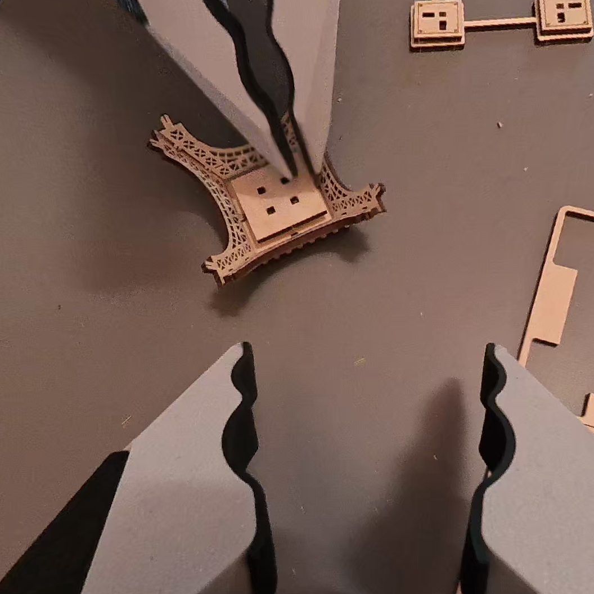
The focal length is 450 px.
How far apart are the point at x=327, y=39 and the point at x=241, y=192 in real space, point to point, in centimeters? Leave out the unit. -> 6.7
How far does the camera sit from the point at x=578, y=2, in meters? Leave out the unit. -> 0.224
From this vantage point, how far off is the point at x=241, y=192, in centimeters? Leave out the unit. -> 20.9
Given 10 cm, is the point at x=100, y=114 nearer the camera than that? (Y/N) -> N.
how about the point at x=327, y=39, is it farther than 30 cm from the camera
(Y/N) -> N.
